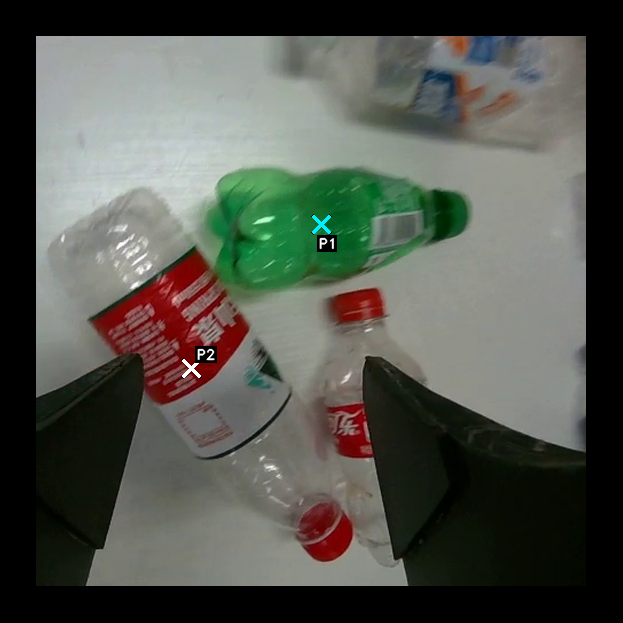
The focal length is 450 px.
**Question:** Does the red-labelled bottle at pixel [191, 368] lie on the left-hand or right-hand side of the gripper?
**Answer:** left

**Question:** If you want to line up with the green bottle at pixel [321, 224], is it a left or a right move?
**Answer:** right

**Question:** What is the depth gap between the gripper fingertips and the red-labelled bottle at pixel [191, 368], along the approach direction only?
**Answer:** 1.1 in

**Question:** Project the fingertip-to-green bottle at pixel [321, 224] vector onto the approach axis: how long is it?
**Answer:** 3.5 in

